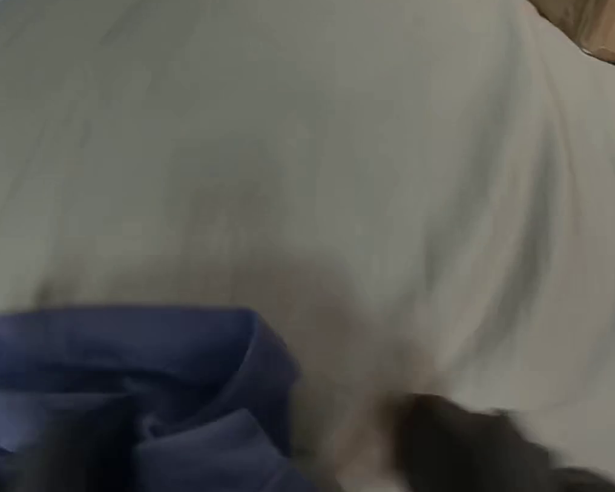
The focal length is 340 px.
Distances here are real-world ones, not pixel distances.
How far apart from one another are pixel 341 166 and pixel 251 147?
1.61 inches

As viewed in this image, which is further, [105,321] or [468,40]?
[468,40]

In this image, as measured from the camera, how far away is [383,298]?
12.0 cm

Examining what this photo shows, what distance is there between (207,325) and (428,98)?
148mm

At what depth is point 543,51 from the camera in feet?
0.60

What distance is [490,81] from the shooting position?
166 mm

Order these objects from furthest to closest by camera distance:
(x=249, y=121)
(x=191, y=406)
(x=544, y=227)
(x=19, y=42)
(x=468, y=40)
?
(x=19, y=42) > (x=468, y=40) > (x=249, y=121) > (x=544, y=227) > (x=191, y=406)

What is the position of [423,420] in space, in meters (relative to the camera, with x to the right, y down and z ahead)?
(0.035, 0.051, 0.091)

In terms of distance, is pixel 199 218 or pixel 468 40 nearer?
pixel 199 218

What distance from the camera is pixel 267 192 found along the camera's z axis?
0.14m

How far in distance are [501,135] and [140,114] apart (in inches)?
7.37

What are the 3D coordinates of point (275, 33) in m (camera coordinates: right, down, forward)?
(-0.017, -0.131, 0.186)

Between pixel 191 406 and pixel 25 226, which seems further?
pixel 25 226

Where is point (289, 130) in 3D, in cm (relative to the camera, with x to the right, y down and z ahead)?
(-0.8, -5.3, 15.2)

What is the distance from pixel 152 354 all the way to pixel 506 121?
19.3 centimetres

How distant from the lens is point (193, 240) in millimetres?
131

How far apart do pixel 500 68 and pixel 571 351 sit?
16.1 centimetres

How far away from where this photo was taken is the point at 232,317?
0.11 m

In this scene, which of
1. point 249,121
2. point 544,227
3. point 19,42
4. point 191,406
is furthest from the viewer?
point 19,42

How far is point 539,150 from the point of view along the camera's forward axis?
146 millimetres

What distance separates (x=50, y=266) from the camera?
0.13 metres

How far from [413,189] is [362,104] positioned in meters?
0.05

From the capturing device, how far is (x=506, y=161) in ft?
0.47
